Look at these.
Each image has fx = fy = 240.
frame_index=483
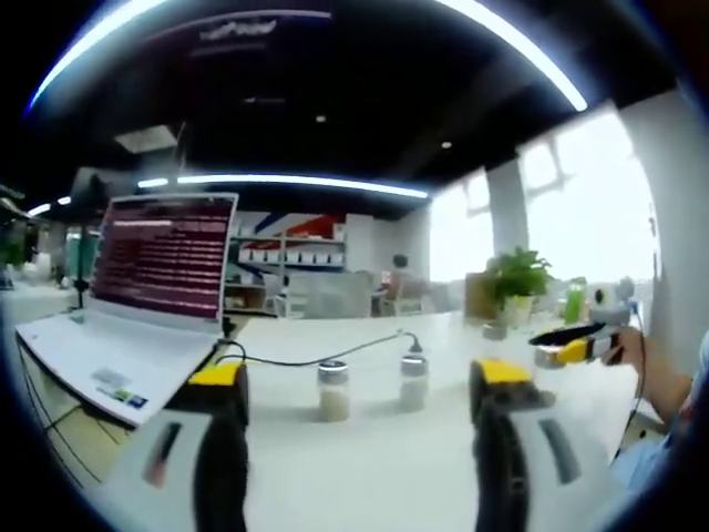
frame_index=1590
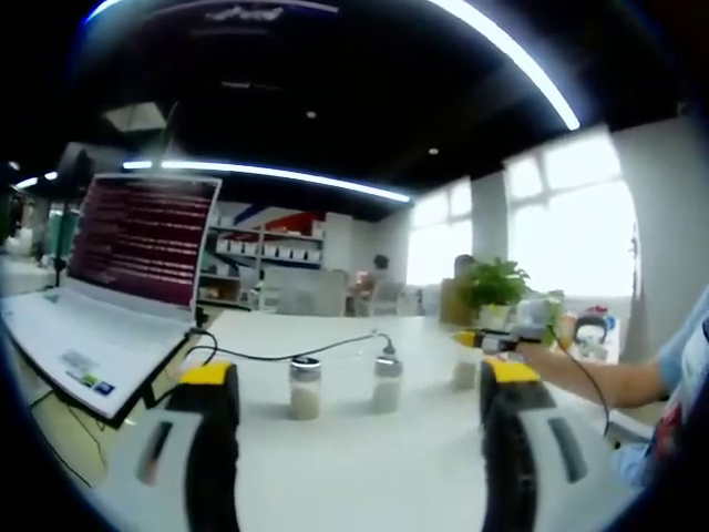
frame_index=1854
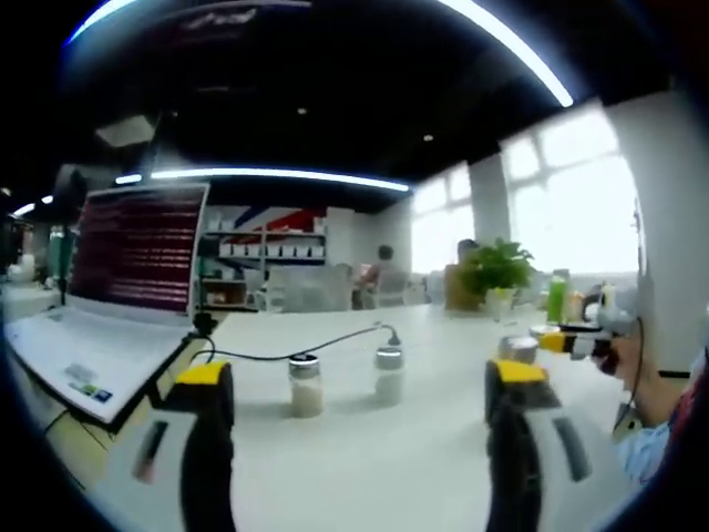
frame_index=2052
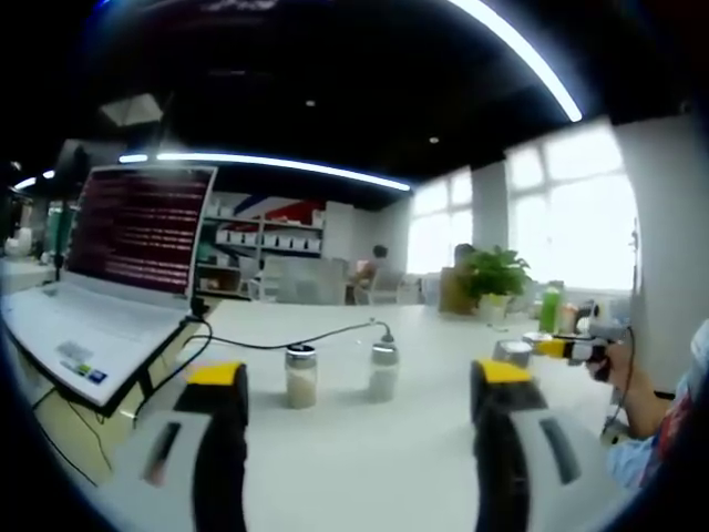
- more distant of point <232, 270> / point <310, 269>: point <232, 270>
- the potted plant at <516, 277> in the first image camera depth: 0.89 m
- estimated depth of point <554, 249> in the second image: 1.88 m
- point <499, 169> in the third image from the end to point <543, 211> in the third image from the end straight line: 0.90 m
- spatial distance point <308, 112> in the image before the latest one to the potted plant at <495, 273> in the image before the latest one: 2.62 m
